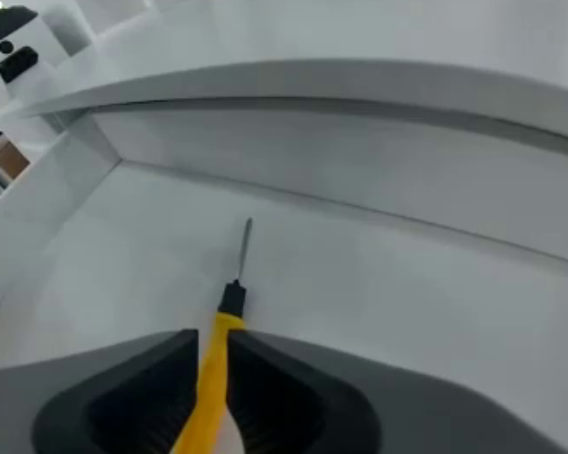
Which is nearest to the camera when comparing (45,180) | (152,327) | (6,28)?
(152,327)

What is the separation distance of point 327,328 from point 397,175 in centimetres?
10.0

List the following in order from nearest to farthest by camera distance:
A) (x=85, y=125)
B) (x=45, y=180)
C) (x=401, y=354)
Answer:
(x=401, y=354) → (x=45, y=180) → (x=85, y=125)

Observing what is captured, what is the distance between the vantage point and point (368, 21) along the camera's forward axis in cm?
10.8

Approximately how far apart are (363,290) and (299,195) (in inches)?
3.45

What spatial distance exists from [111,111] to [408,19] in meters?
0.267

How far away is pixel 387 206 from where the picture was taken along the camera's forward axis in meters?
0.184

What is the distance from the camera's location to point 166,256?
200 mm

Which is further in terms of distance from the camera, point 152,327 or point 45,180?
point 45,180

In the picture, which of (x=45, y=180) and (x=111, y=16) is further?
(x=111, y=16)

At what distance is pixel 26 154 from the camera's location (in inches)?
14.91

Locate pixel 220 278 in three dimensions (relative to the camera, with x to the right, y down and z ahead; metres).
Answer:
(-0.045, 0.038, 0.183)

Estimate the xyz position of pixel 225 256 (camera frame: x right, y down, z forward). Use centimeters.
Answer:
(-4.3, 2.3, 19.4)

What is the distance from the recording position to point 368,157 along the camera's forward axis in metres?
0.155

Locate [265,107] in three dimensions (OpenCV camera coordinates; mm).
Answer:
(-9, -74, 154)

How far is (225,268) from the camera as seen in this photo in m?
0.187

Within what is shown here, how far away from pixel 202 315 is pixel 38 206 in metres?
0.234

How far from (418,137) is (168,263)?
191 millimetres

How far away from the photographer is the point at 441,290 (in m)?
0.160

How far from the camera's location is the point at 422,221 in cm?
18.4

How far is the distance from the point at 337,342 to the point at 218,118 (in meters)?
0.166

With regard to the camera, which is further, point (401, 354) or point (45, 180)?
point (45, 180)

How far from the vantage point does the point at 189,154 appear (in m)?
0.225
